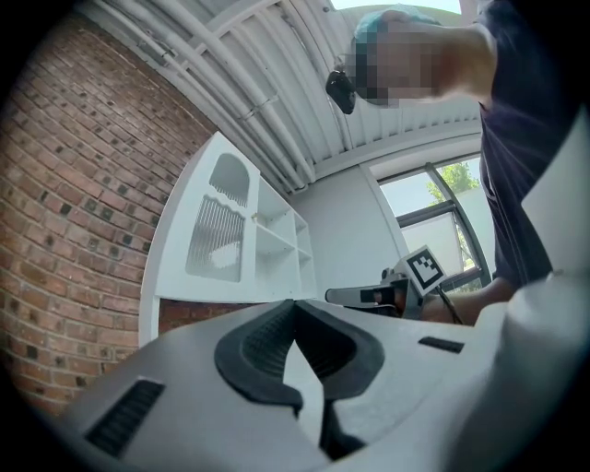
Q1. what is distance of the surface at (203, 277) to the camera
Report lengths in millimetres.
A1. 311 millimetres

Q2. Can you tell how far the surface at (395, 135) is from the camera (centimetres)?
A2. 137.2 centimetres

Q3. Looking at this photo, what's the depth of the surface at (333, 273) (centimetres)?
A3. 129.8 centimetres

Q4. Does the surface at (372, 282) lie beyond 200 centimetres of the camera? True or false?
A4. false

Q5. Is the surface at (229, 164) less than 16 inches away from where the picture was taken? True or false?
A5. false

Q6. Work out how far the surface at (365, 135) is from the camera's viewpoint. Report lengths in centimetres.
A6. 142.8 centimetres

